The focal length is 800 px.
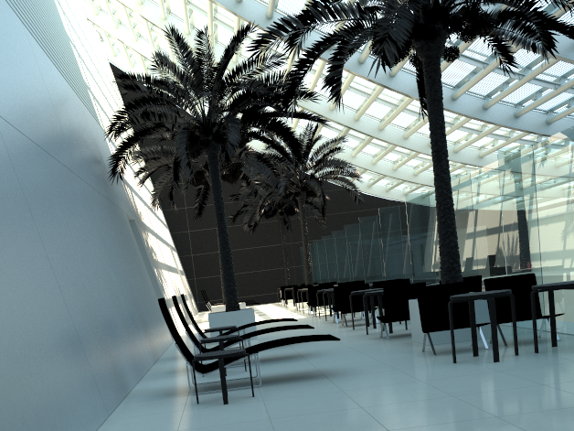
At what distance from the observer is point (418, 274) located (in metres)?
17.4

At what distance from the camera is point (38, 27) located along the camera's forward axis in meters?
15.5

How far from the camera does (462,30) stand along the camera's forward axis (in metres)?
12.2

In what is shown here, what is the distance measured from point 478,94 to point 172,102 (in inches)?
430

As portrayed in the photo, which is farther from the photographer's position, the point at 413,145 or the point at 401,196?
the point at 401,196

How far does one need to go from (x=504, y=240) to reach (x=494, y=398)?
5.39 m

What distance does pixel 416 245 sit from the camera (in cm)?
1740

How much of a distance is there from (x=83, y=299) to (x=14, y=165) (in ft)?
5.90

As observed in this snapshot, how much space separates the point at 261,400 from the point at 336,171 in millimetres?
22750

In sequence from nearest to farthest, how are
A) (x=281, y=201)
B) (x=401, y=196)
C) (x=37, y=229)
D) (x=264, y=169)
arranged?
(x=37, y=229), (x=264, y=169), (x=281, y=201), (x=401, y=196)

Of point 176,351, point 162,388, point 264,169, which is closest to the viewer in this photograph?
point 162,388

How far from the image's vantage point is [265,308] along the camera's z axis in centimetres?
3491

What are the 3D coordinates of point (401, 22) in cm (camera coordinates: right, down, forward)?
(142, -233, 1079)

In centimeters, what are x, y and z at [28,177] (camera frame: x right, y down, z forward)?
(-280, -41, 880)

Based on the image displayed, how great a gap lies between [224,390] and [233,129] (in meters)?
9.00

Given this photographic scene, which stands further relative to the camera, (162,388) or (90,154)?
(90,154)

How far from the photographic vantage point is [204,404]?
323 inches

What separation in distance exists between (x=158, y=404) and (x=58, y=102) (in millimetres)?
7229

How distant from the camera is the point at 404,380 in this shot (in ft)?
27.3

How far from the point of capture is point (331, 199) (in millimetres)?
42901

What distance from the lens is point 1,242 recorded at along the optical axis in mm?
6489

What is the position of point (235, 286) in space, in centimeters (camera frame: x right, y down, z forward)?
(-113, 155, 1760)
